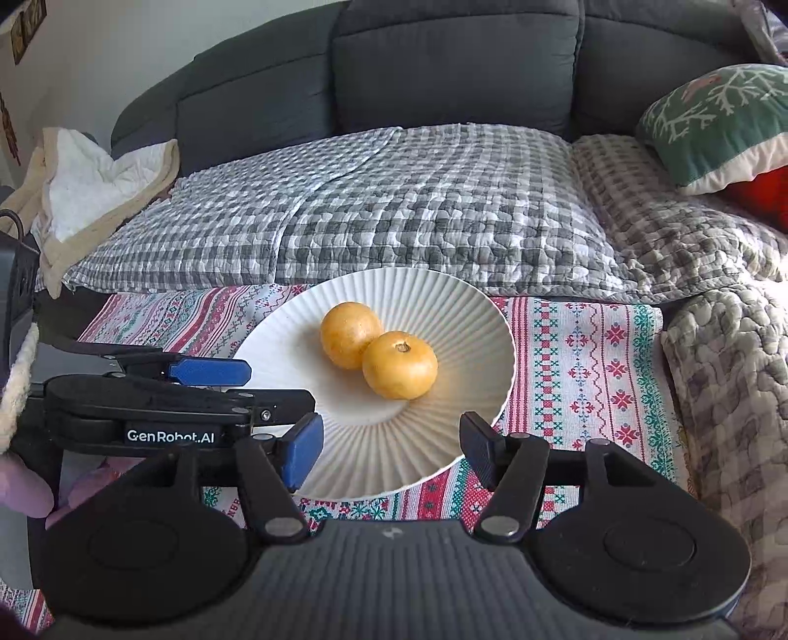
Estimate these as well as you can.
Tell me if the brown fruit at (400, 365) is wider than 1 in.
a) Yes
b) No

a

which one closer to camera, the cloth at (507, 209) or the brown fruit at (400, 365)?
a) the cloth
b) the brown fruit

b

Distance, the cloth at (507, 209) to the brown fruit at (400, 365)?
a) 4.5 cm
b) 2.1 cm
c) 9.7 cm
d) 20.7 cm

d

